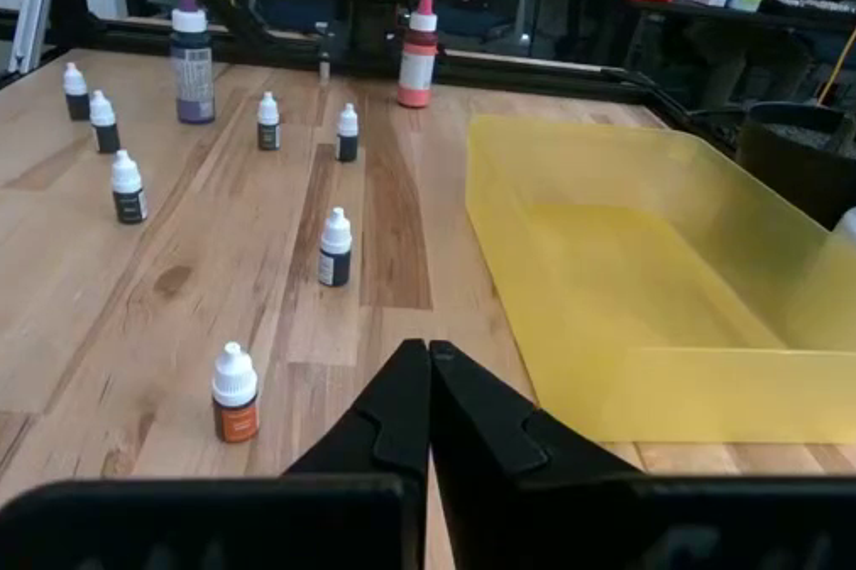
How far to the side of the end effector does the white cap seen at x=232, y=378 lie?
[a] right by 7 cm [b] left by 7 cm
[b] left by 7 cm
vertical distance from gripper axis to the white cap seen at x=232, y=378 (gripper frame)?
[a] up by 7 cm [b] down by 7 cm
[b] down by 7 cm
